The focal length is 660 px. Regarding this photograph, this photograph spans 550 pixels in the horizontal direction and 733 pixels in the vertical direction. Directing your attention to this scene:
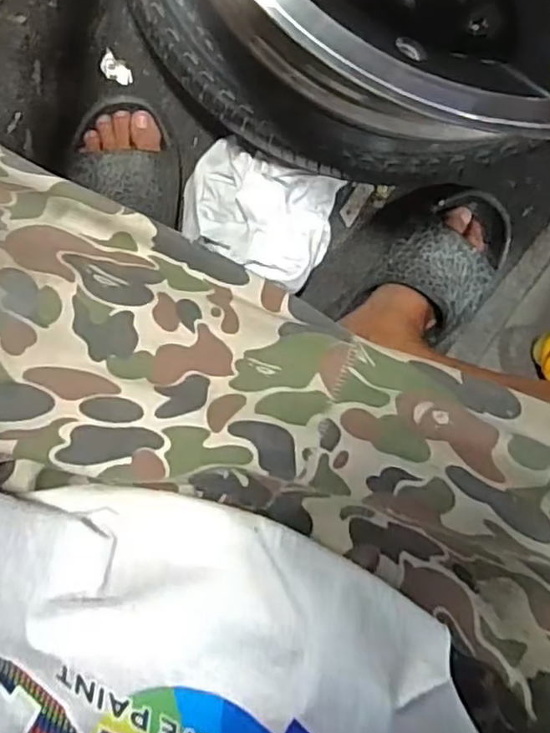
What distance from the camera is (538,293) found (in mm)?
733

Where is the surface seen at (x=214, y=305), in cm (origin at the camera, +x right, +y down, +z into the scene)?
(-3.6, -4.0, 38.7)

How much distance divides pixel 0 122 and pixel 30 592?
1.624 ft

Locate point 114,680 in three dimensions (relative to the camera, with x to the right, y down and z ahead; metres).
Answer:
(-0.070, 0.128, 0.324)

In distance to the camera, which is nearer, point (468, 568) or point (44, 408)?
point (44, 408)

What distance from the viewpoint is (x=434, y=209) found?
2.153ft

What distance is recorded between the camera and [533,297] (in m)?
0.734

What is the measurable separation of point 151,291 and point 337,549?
0.186 m

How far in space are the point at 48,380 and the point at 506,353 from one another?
0.538m

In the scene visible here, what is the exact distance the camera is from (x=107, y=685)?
319 millimetres

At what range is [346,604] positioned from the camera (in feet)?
1.297

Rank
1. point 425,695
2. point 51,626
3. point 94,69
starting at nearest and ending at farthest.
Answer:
point 51,626 → point 425,695 → point 94,69

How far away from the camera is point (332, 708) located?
0.374m

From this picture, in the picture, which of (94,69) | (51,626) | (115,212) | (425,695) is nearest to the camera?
(51,626)

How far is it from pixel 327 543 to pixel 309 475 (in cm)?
5.9

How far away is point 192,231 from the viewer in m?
0.664

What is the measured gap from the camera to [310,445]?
37.9 centimetres

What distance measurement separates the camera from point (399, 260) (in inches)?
25.24

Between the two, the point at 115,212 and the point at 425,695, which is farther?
the point at 425,695

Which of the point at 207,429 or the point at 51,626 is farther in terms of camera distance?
the point at 207,429

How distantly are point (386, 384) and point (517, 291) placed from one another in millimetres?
404

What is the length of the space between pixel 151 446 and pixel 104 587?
68 mm

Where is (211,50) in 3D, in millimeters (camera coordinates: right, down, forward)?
(-54, -263, 503)
